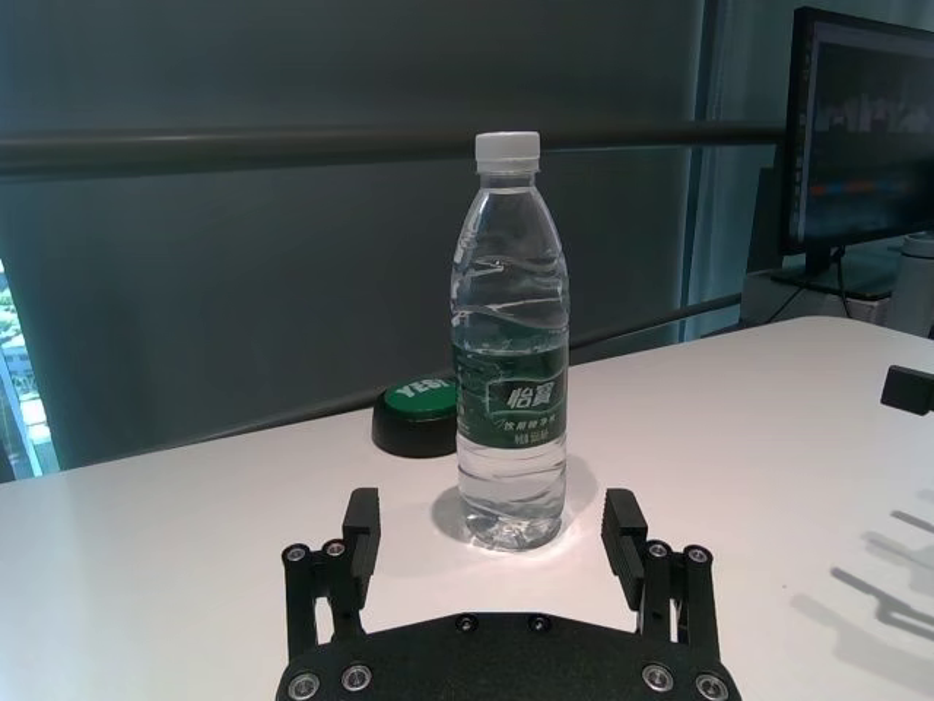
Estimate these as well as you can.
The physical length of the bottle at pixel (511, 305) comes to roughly twenty-two centimetres.
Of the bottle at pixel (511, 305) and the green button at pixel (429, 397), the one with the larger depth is the green button.
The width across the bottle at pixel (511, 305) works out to six centimetres.
